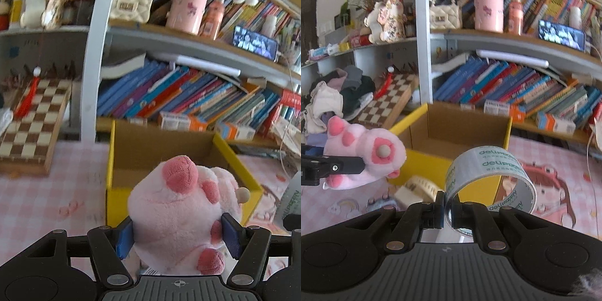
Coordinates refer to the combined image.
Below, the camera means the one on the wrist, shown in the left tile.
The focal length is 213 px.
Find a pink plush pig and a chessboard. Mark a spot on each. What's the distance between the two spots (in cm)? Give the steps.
Pink plush pig: pixel (180, 212), depth ≈ 12.0 cm
Chessboard: pixel (35, 124), depth ≈ 39.1 cm
Difference across the image ≈ 35.0 cm
Depth difference = 39.1 - 12.0 = 27.1 cm
Straight-line distance = sqrt(difference across the image^2 + depth difference^2) = sqrt(35.0^2 + 27.1^2) = 44.3 cm
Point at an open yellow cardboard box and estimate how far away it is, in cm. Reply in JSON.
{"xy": [157, 149], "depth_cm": 46.9}
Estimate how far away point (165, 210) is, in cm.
11.9
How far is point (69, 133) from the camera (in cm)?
58.3
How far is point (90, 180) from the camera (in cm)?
41.7
